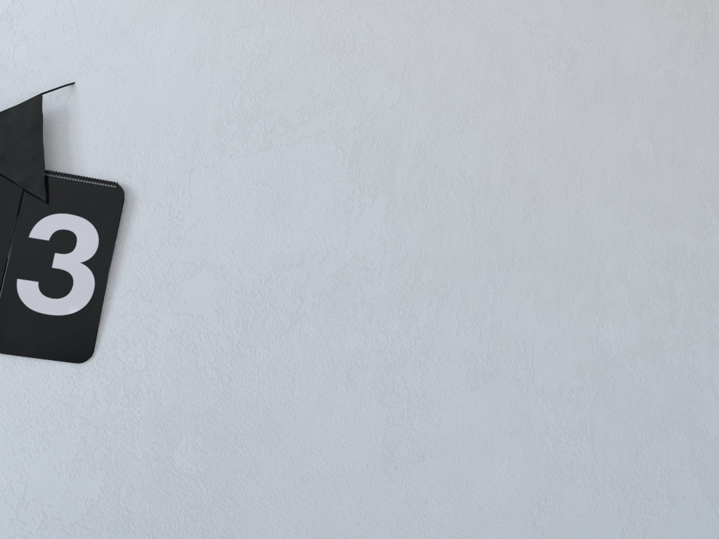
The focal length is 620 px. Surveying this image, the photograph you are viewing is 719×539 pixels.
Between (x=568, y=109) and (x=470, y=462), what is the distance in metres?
0.73

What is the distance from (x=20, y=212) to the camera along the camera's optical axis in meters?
1.00

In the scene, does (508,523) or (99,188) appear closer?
(99,188)

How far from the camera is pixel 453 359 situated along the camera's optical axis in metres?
1.13

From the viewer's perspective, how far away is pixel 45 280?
3.27 feet

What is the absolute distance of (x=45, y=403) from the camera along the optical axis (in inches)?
38.4

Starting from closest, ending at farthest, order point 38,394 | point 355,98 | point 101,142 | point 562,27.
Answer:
1. point 38,394
2. point 101,142
3. point 355,98
4. point 562,27

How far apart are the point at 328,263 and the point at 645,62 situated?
823 millimetres

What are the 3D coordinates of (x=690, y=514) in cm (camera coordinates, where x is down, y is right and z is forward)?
(46, 63, 118)

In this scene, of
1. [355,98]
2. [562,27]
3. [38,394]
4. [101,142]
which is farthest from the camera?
[562,27]

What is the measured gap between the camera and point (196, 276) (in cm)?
106

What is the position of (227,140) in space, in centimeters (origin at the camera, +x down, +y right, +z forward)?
(-24, -23, 111)

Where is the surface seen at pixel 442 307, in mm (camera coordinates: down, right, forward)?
(61, 153, 1142)

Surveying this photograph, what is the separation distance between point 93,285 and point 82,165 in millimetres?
207

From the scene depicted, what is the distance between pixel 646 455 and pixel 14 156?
4.06 feet

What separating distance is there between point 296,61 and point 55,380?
0.69 m

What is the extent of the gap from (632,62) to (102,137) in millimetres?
1074

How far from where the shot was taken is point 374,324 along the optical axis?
3.64ft

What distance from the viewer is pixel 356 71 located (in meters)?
1.18

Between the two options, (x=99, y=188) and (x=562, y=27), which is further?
(x=562, y=27)

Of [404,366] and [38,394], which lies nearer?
[38,394]

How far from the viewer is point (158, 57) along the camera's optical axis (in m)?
1.10

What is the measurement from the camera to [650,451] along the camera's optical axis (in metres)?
1.19
